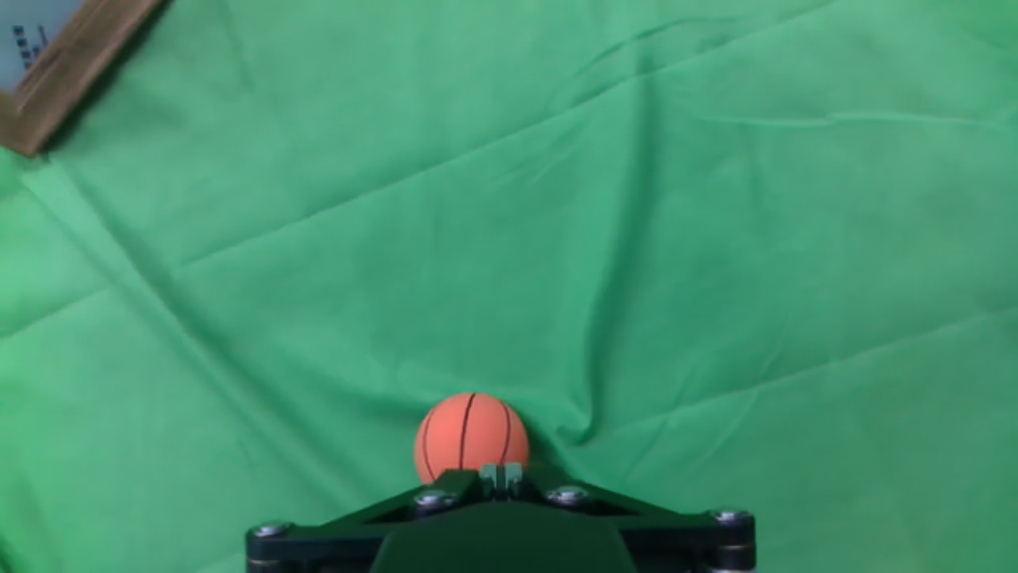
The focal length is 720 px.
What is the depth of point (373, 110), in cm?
42.1
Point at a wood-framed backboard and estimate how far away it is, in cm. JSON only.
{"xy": [66, 37], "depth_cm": 42.2}
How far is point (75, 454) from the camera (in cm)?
45.1
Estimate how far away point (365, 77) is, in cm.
42.2
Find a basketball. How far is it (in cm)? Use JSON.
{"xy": [471, 435], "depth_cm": 36.1}
